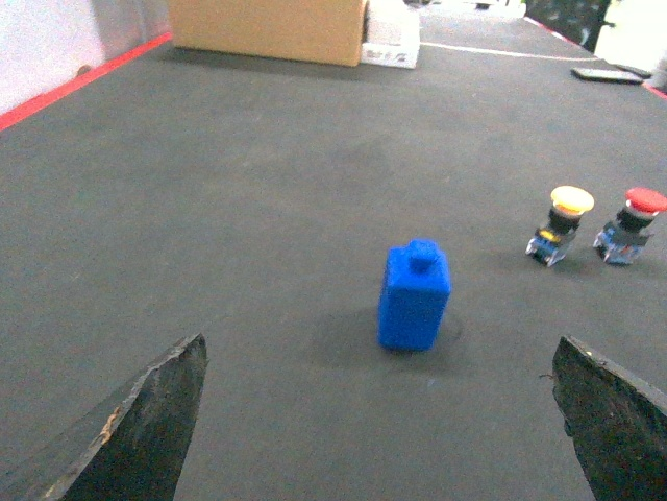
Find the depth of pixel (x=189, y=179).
About 21.6 inches.
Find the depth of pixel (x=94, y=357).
About 12.8 inches.
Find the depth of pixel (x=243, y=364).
About 13.0 inches.
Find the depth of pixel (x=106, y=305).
About 14.4 inches.
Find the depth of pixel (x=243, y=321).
About 14.3 inches.
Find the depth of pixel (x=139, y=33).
About 41.4 inches.
